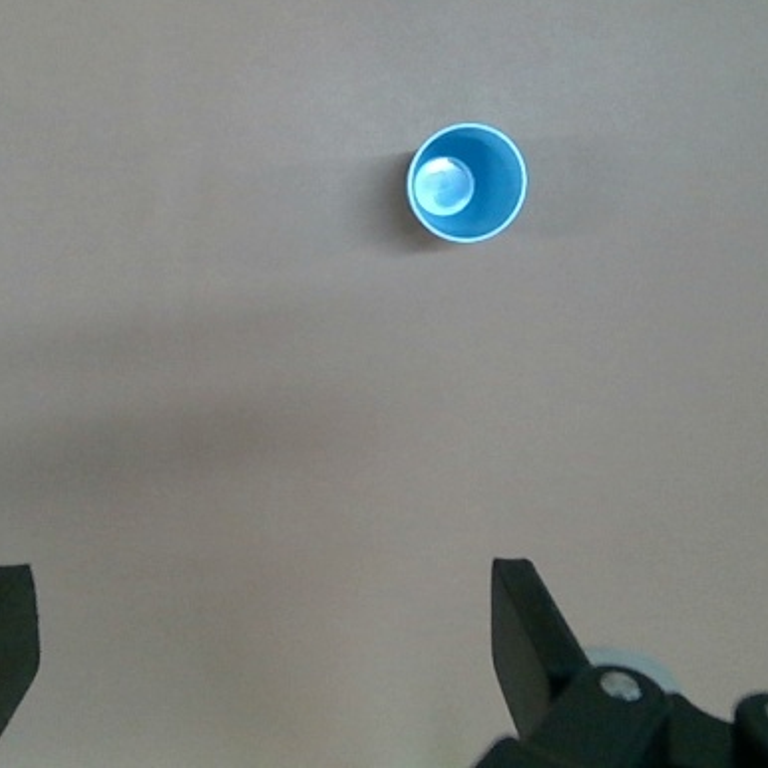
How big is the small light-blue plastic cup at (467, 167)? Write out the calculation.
Physical size ≈ 8.4 cm
Edges: (467, 124), (467, 241)
Size in pixels = 241 - 124 = 117 px
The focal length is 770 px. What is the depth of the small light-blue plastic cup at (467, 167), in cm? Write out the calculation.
Distance from the camera = focal length * physical size / size in pixels = 770 * 8.4 / 117 = 55.3 cm
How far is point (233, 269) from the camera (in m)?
0.628
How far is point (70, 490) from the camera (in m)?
0.653
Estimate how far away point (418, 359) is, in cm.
63.3
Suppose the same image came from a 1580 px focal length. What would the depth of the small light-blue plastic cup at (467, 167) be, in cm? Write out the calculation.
Distance from the camera = focal length * physical size / size in pixels = 1580 * 8.4 / 117 = 113.4 cm
